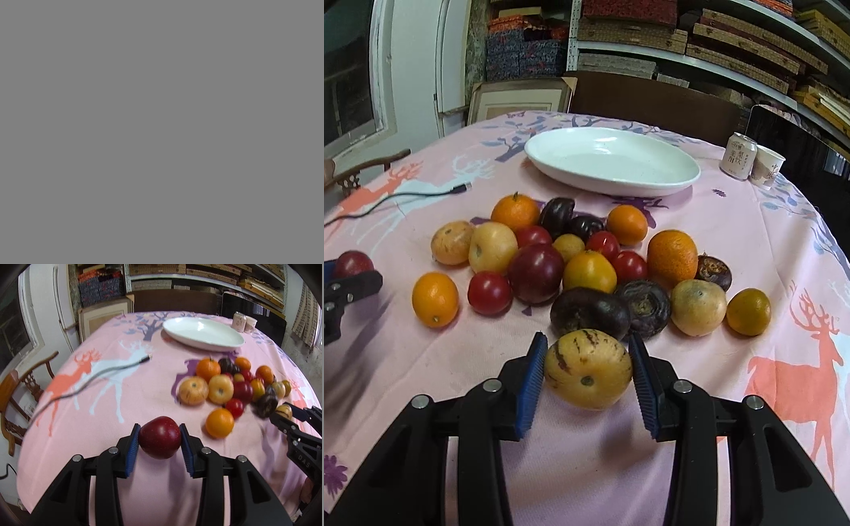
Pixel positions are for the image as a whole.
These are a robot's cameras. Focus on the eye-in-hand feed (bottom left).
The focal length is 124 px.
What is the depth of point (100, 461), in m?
0.063
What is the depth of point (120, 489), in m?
0.104
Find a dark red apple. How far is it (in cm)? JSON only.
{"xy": [160, 440], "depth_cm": 9.3}
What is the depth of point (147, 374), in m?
0.223
